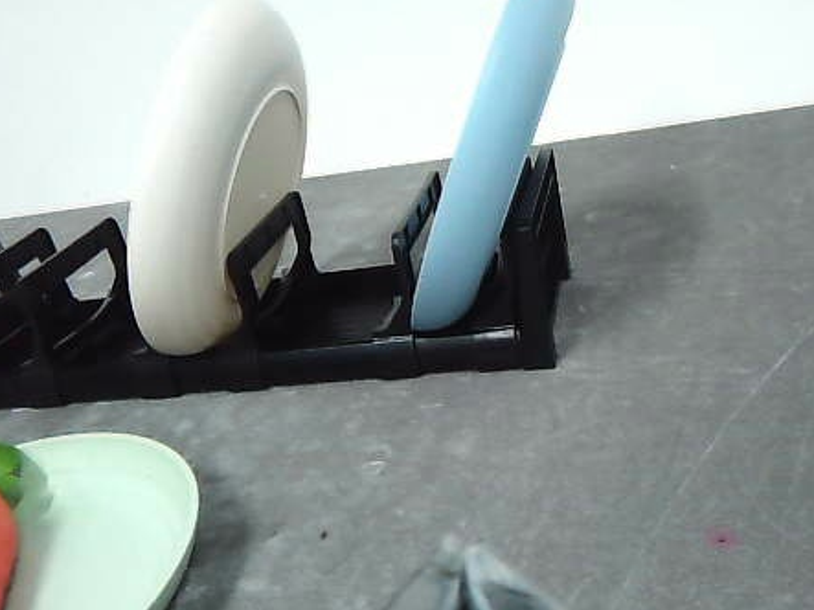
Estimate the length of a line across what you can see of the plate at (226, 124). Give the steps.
Real size ≈ 18.1 cm
Edges: (162, 352), (268, 6)
Apparent size = √((268 - 162)² + (352 - 6)²) = 362 px
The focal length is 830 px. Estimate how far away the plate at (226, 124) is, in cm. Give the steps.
Depth = focal length × real size / apparent size = 830 × 18.1 / 362 = 41.5 cm
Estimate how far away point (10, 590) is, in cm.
35.3
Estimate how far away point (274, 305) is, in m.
0.495
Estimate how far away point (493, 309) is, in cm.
43.9
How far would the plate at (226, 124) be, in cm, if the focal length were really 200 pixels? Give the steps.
Depth = focal length × real size / apparent size = 200 × 18.1 / 362 = 10.0 cm
